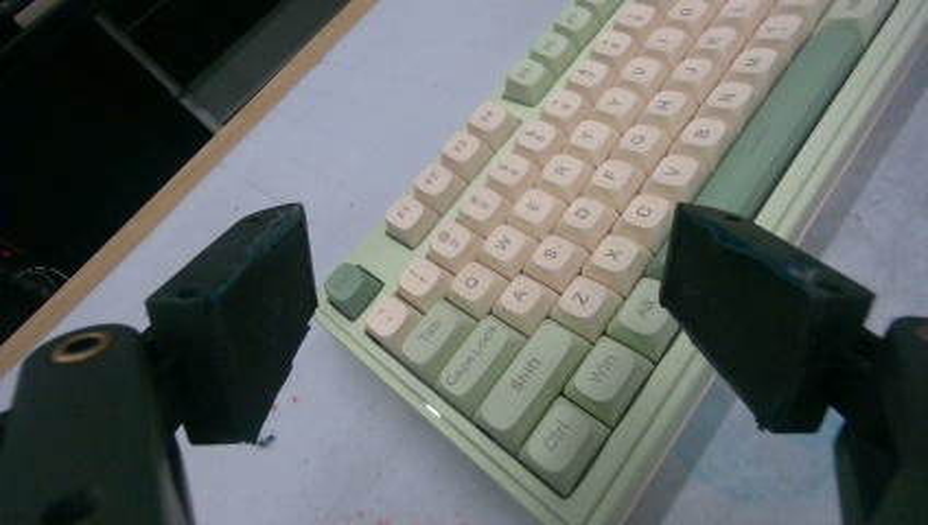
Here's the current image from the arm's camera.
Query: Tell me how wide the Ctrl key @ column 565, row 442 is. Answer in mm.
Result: Roughly 17 mm
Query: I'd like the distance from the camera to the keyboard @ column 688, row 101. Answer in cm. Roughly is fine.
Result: Roughly 18 cm
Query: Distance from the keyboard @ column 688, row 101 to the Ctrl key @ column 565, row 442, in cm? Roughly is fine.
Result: Roughly 13 cm
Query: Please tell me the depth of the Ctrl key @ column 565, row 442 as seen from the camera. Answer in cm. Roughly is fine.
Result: Roughly 13 cm
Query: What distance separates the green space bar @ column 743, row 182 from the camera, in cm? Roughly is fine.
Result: Roughly 15 cm
